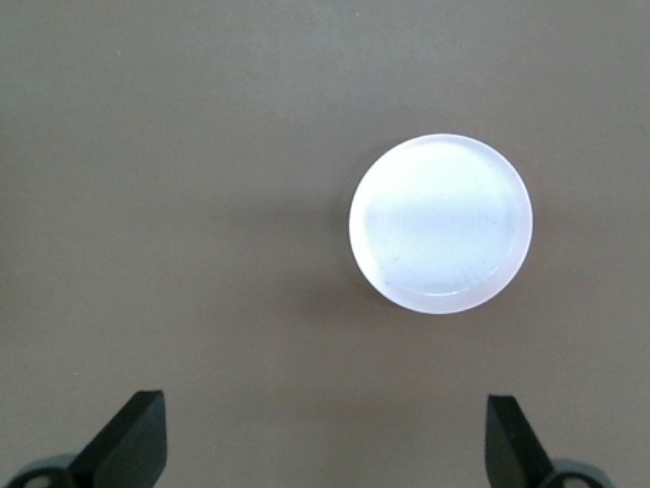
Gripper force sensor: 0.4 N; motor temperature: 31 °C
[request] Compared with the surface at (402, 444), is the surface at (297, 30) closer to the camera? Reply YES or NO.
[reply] YES
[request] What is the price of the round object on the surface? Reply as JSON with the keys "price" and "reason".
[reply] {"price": null, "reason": "The price can't be told from the photo."}
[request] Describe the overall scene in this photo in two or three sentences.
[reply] A round, whitish, shiny object that looks like a plate or shallow dish lies on a plain brownish-grey surface. Two dark gripper fingers reach in from the bottom corners of the view. Soft shadows fall across the surface.
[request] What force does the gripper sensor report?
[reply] The gripper force sensor reports 0.4 N.
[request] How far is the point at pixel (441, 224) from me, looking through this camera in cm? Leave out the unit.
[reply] 55.6
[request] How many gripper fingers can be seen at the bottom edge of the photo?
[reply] Two fingers
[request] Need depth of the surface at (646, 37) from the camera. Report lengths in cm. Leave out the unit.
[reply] 50.6
